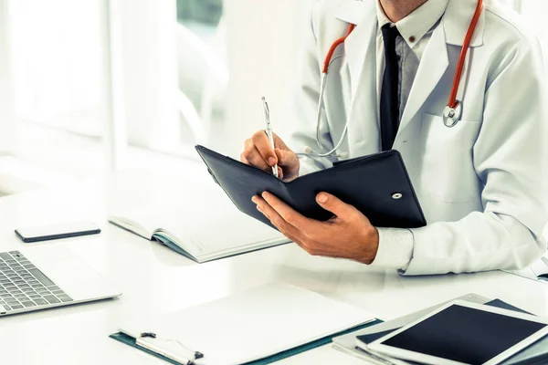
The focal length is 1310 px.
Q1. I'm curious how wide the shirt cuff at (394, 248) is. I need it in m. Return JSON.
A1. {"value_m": 0.06}

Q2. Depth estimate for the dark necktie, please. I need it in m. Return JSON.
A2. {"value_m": 2.30}

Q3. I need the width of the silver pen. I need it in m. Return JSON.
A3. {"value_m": 0.01}

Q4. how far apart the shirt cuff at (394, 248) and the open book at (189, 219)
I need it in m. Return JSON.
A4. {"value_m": 0.40}

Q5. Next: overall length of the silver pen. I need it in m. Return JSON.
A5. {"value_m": 0.13}

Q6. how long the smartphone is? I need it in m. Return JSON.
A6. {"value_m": 0.14}

